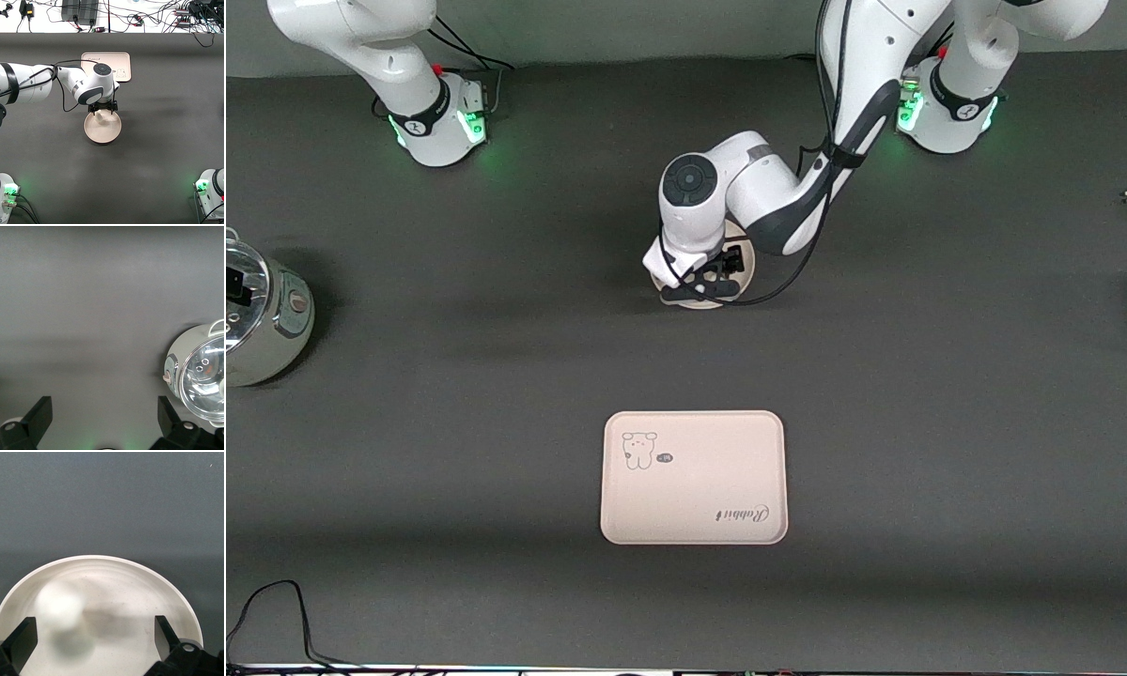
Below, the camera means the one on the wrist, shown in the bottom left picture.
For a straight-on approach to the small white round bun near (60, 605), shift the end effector 3.9 centimeters to the left and 0.6 centimeters up.
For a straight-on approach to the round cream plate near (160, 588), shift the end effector 5.7 centimeters to the right and 2.8 centimeters up.
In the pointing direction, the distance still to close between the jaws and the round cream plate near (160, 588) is 2.4 centimeters.
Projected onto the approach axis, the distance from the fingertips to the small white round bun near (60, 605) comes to 4.1 centimeters.
